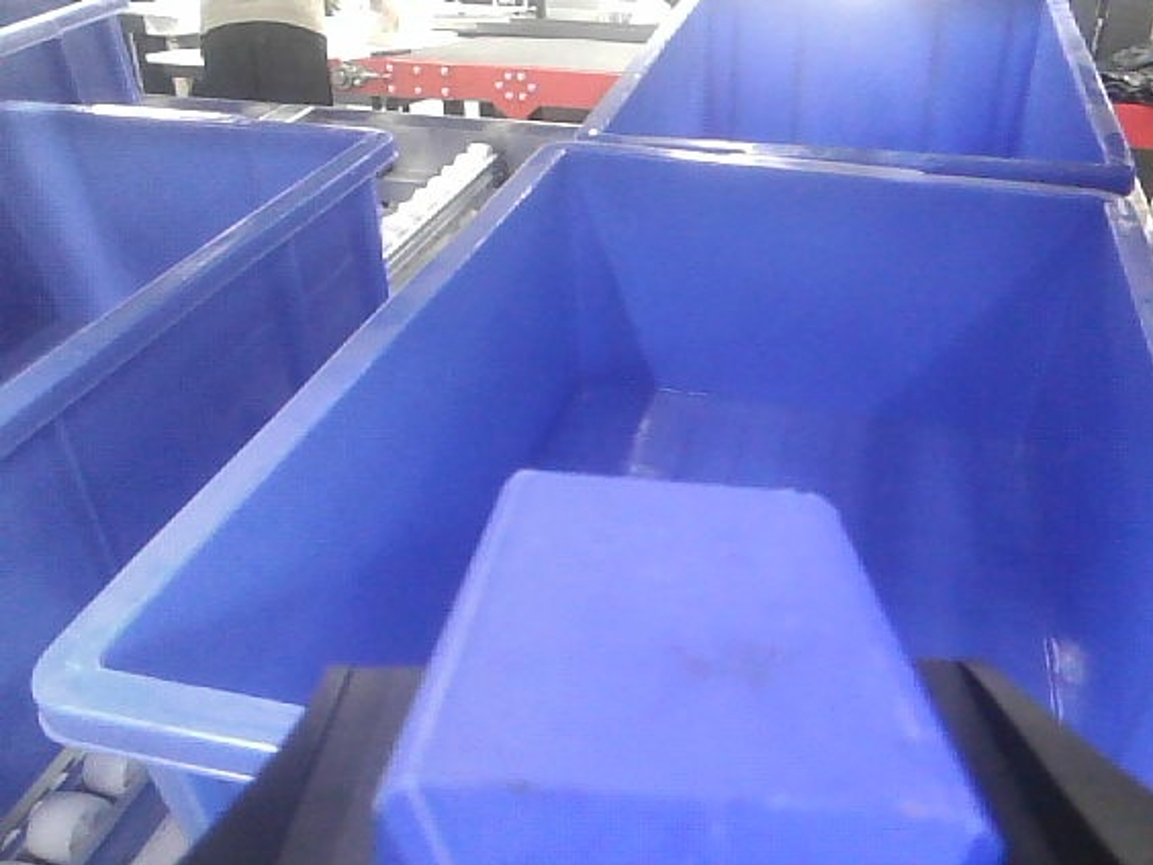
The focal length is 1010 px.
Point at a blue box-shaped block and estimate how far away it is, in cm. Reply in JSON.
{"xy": [951, 86], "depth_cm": 103.1}
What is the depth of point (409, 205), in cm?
90.8
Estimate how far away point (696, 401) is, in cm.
70.7
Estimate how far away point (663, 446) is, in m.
0.666
